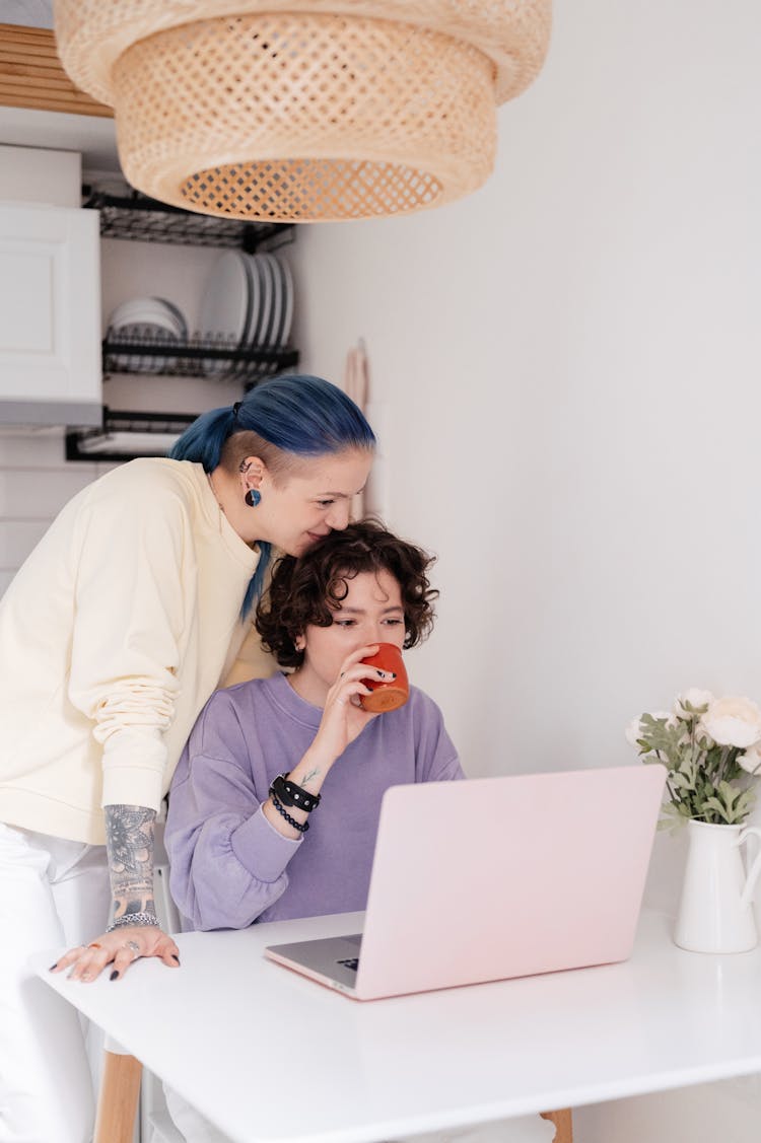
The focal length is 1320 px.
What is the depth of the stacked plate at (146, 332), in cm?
312.9
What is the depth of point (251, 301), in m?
3.137
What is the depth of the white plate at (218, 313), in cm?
319.9
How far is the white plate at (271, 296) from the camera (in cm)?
314.5
